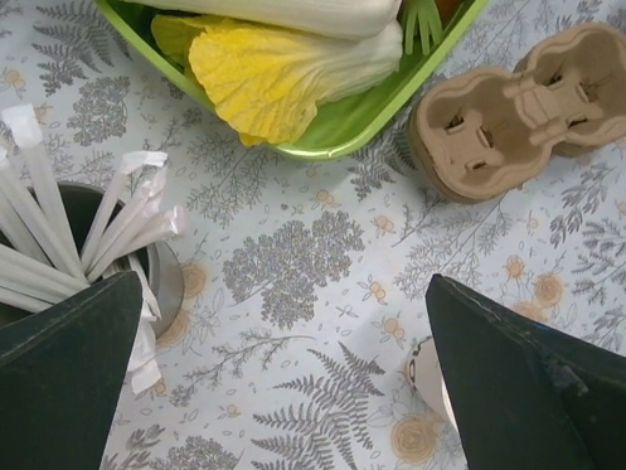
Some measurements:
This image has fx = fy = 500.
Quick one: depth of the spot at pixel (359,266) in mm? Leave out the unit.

451

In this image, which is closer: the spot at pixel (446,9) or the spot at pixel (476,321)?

spot at pixel (476,321)

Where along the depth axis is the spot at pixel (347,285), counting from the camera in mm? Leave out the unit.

447

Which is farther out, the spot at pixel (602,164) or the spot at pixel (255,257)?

spot at pixel (602,164)

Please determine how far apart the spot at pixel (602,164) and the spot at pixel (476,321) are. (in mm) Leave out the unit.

473

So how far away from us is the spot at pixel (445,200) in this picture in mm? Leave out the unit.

474

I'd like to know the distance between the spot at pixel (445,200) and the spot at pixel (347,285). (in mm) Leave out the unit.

125

